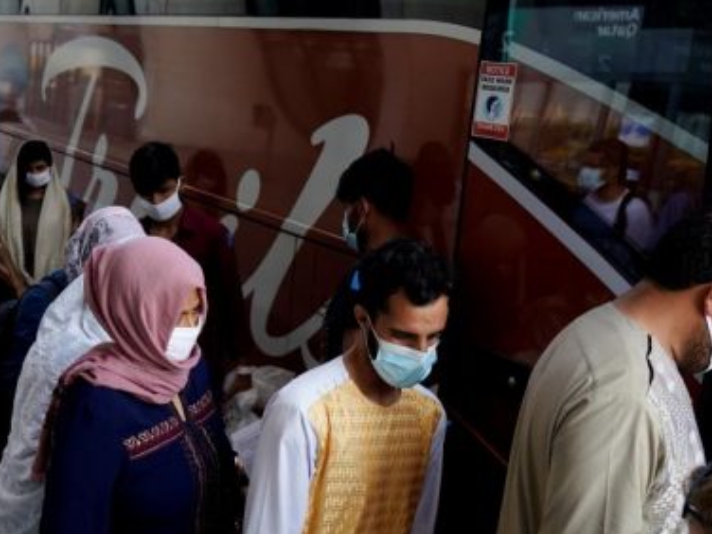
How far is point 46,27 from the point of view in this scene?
804 cm

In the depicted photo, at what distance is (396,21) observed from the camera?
4065 mm

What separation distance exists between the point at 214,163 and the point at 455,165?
208 cm

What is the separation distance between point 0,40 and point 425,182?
616 centimetres

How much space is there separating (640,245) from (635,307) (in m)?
0.80

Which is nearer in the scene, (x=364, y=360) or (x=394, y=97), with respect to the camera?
(x=364, y=360)

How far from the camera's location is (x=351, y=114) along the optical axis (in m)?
4.35

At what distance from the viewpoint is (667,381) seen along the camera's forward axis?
2.09m

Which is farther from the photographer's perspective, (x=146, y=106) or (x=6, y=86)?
(x=6, y=86)

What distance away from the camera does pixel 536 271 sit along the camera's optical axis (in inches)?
129

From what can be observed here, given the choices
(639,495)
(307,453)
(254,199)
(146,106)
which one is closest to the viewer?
(639,495)

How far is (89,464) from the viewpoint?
2.56 m

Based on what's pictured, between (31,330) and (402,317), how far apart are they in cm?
162

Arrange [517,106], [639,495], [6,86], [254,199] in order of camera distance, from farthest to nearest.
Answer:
[6,86], [254,199], [517,106], [639,495]

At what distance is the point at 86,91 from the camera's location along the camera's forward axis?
723 cm

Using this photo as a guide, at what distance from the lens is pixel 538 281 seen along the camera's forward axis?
3.26 m

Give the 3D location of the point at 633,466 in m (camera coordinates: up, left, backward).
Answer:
(-0.35, -0.49, -1.97)

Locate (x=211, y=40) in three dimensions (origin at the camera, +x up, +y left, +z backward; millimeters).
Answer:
(1088, 689, -5541)

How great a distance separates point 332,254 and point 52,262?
3.19 m

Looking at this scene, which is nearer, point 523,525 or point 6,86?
point 523,525

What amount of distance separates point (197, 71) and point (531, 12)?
2.69 meters

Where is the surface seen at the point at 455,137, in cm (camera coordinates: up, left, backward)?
(43, -33, -371)

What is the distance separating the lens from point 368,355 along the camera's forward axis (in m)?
2.74
